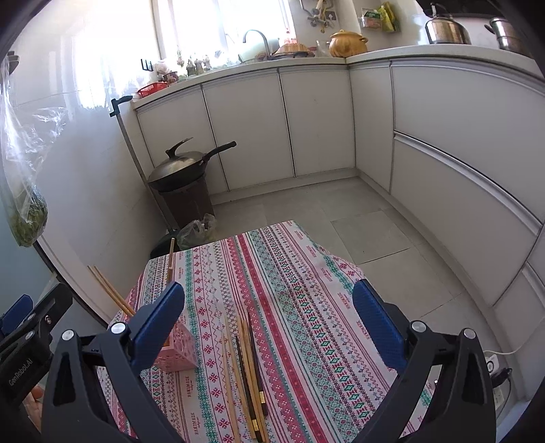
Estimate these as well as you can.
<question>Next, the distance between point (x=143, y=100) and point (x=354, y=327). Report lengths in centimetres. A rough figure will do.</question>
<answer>130 cm</answer>
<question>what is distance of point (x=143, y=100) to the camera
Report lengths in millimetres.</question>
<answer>835 mm</answer>
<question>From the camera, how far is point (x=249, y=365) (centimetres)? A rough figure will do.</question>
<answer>28 cm</answer>
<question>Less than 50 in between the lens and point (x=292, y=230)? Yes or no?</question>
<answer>yes</answer>
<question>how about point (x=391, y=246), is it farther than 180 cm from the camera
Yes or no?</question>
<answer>no</answer>
